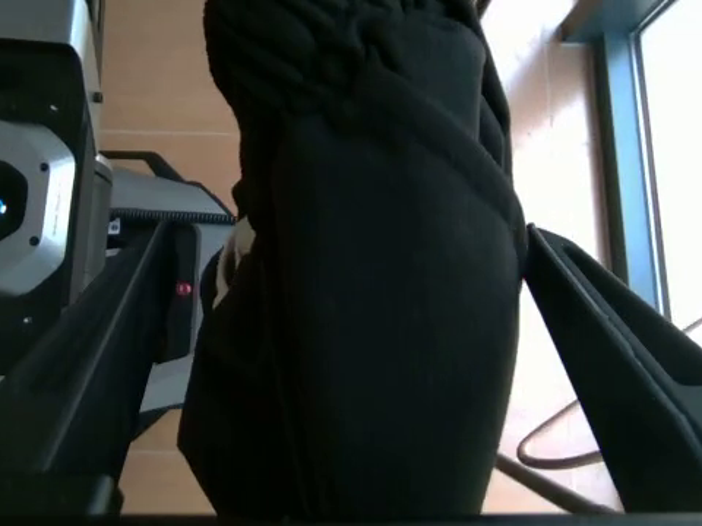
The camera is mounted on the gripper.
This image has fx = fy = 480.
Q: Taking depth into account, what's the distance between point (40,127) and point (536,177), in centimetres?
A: 115.6 centimetres
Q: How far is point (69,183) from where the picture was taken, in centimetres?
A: 37.0 centimetres
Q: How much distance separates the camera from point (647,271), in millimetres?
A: 1200 millimetres
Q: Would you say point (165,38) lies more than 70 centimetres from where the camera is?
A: yes
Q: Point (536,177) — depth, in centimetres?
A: 125.7 centimetres
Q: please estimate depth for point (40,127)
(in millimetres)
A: 369 millimetres
